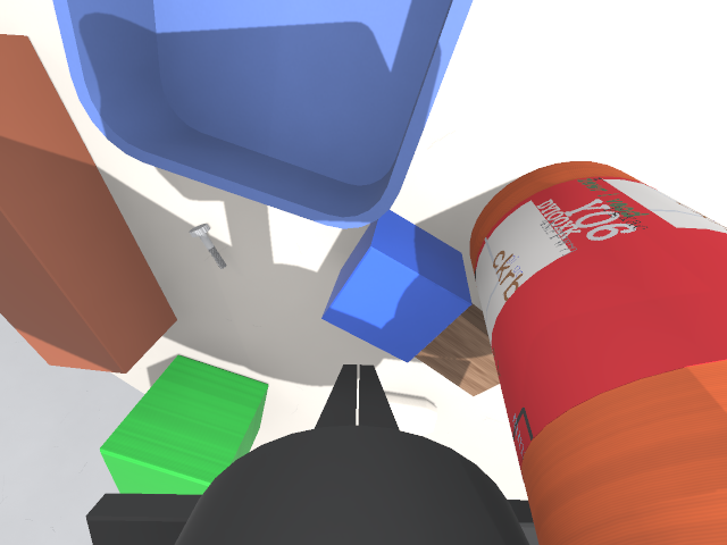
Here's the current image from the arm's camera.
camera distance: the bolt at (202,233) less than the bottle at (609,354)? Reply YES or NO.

NO

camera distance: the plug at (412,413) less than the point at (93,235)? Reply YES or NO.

NO

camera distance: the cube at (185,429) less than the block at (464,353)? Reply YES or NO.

NO

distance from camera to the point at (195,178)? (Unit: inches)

3.2 in

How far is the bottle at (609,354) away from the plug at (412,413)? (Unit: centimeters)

12.9 cm

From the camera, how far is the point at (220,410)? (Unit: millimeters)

158 mm

